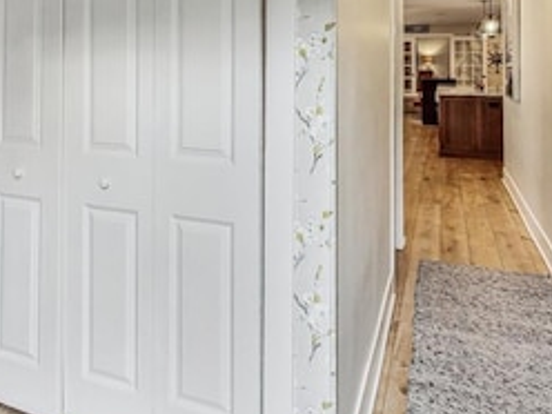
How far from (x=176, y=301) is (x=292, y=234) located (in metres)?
0.47

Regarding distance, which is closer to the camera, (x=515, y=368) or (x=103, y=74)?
(x=103, y=74)

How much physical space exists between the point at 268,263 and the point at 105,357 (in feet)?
2.39

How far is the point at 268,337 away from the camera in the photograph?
6.21 feet

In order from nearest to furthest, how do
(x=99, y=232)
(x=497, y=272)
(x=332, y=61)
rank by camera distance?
(x=332, y=61) → (x=99, y=232) → (x=497, y=272)

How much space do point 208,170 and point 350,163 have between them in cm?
50

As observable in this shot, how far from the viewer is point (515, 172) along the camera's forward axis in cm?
638

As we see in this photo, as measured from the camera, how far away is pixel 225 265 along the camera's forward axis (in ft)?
6.34

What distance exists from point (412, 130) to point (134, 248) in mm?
11414

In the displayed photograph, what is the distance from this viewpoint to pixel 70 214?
6.84 ft

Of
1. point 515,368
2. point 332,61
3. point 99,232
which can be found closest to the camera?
point 332,61

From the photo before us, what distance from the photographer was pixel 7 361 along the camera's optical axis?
2242 millimetres

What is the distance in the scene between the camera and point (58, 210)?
2.09 m

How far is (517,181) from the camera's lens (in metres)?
6.19

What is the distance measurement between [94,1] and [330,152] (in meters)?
0.96

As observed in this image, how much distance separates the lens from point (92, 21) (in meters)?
1.94

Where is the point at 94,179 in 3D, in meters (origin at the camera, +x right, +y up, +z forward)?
(-0.65, 0.10, 2.03)

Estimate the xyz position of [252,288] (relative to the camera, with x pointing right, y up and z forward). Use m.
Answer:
(-0.09, -0.24, 1.91)

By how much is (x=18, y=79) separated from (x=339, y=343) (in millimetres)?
1440

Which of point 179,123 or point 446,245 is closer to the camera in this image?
point 179,123

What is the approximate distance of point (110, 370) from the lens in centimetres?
212

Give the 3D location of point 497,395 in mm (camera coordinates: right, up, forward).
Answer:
(842, -729, 2719)
